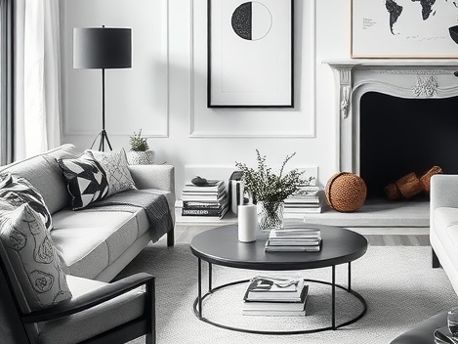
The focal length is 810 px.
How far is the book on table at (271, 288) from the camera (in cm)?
409.4
